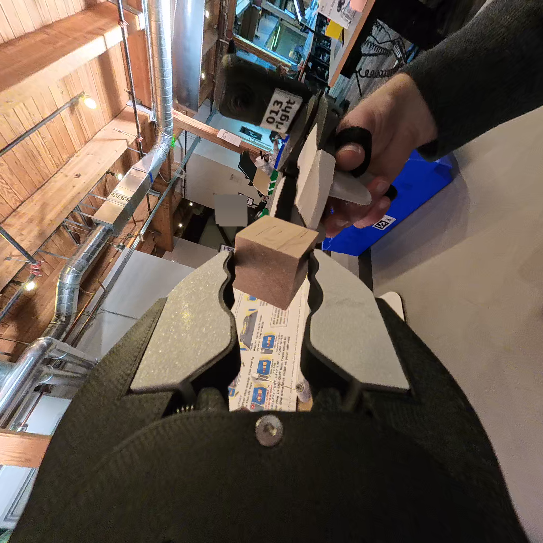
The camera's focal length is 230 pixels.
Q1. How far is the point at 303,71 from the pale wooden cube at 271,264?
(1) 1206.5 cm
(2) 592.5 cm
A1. 2

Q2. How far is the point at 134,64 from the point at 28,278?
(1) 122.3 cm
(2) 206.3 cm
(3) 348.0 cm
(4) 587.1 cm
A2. 3

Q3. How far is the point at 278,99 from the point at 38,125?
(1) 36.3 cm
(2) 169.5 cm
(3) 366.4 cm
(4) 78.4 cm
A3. 3

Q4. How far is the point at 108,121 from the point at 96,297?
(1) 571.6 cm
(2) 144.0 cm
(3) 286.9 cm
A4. 3

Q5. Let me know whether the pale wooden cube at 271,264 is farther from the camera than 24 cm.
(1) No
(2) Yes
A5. 1

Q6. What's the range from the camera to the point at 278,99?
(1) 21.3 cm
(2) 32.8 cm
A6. 1

